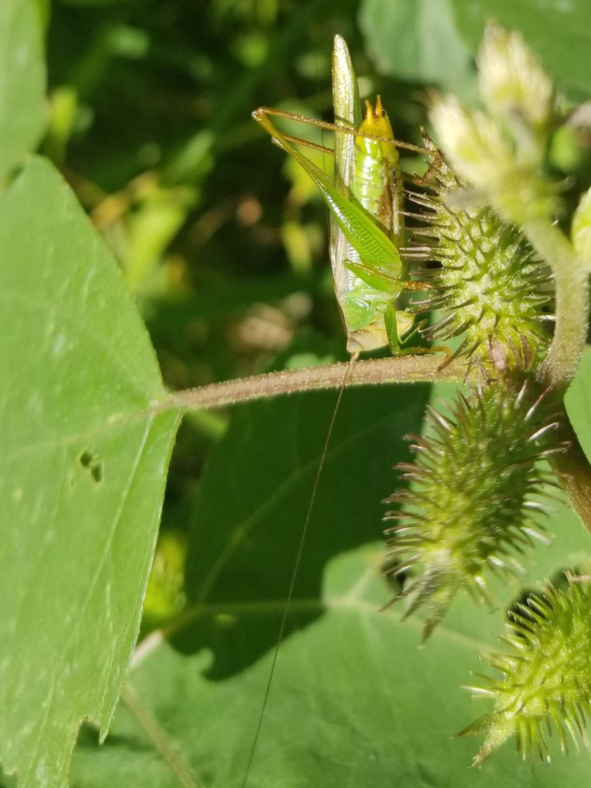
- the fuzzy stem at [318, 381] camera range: 96 mm
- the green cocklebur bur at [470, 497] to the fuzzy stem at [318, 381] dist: 19 mm
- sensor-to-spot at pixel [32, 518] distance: 101 mm
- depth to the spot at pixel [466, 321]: 87 mm
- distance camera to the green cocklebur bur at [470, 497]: 83 mm
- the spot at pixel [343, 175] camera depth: 108 mm
